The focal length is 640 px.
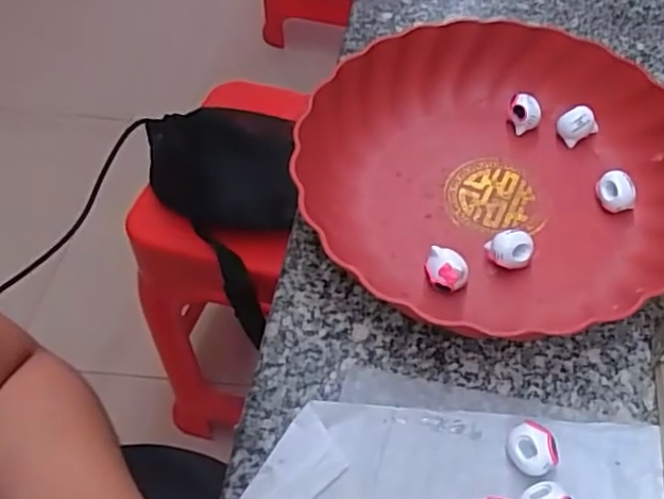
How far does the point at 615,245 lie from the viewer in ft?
1.229

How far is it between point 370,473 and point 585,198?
0.227m

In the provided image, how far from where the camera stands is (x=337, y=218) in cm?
39.9

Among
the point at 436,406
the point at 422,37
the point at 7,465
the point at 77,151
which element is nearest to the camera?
the point at 7,465

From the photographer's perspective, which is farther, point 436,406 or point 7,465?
point 436,406

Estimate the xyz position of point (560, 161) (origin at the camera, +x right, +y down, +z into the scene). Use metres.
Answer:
(0.162, -0.063, 0.430)

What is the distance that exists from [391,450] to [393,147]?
0.214 meters

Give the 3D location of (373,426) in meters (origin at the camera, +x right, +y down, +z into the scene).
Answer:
(0.022, 0.090, 0.322)

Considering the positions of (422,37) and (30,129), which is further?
(30,129)

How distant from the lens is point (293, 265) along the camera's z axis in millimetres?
390

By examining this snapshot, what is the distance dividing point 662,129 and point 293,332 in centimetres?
27.1

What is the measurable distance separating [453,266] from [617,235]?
116 mm

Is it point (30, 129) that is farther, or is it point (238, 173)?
point (30, 129)

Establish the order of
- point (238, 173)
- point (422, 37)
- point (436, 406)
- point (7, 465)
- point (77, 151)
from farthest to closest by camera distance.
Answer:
point (77, 151)
point (238, 173)
point (422, 37)
point (436, 406)
point (7, 465)

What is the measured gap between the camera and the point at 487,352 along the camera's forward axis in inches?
13.53

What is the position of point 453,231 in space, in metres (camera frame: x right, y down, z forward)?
(0.078, -0.011, 0.393)

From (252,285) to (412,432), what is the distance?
41.5 centimetres

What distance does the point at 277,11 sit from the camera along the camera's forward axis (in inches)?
68.39

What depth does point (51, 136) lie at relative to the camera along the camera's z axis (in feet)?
5.545

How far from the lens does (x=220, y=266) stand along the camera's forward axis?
722 millimetres

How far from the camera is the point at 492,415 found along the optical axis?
12.53 inches

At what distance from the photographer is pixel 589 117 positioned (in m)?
0.417

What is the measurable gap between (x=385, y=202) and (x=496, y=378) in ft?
0.442
